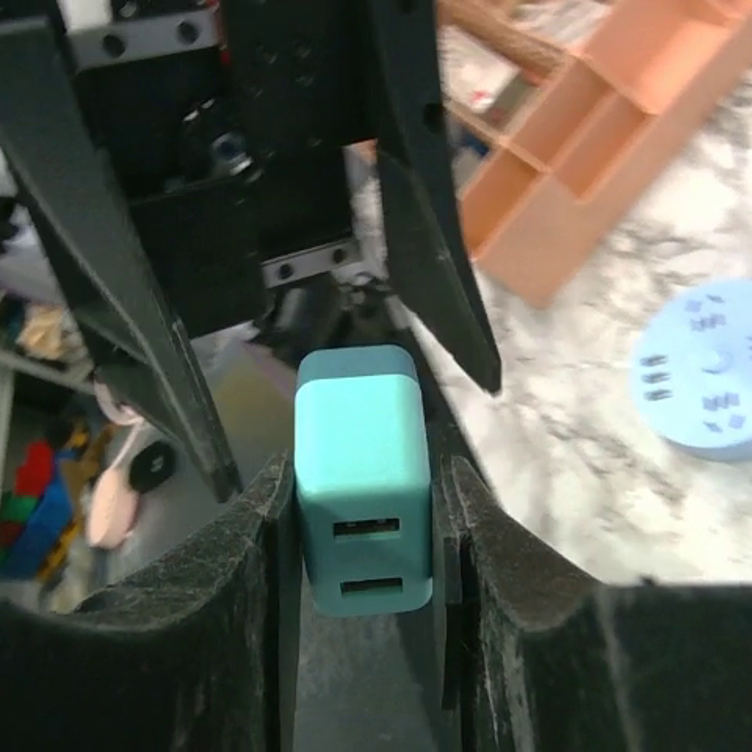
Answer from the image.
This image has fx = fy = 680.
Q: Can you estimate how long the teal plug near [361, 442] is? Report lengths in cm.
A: 5.6 centimetres
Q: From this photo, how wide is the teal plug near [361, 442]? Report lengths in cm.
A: 2.4 centimetres
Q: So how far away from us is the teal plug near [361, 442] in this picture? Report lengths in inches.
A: 5.0 inches
